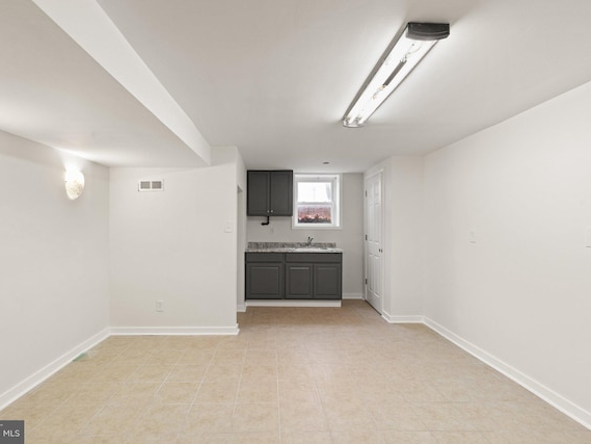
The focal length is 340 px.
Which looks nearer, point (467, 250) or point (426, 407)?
point (426, 407)

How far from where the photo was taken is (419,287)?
4831 mm

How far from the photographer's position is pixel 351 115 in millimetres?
2916

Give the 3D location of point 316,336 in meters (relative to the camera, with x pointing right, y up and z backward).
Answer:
(0.25, -1.41, -4.16)

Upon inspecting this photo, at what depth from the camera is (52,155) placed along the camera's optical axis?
305cm

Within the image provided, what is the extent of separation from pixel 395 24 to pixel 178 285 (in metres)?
3.64

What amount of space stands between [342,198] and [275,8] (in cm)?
504

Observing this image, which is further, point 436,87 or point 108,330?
point 108,330

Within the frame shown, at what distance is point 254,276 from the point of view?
220 inches

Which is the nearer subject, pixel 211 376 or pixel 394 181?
pixel 211 376

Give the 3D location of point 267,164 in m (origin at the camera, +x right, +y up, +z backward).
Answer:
(-0.46, 0.93, -5.46)

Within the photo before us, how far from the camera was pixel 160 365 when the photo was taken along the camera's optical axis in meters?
3.23

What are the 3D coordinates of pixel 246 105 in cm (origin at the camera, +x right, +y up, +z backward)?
(-40, 96, -275)

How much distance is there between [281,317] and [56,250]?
3.03m

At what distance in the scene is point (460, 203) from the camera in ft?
12.8

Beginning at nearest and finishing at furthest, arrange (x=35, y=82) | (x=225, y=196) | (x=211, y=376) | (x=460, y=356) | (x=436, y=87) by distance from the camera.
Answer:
1. (x=35, y=82)
2. (x=436, y=87)
3. (x=211, y=376)
4. (x=460, y=356)
5. (x=225, y=196)

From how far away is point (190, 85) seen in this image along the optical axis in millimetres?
2344

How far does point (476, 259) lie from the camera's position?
362 centimetres

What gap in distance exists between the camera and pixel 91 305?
376 cm

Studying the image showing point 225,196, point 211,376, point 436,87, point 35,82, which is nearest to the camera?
point 35,82

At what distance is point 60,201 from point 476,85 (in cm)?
370

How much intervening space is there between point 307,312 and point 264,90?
12.4 feet

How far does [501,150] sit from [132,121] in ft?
10.5
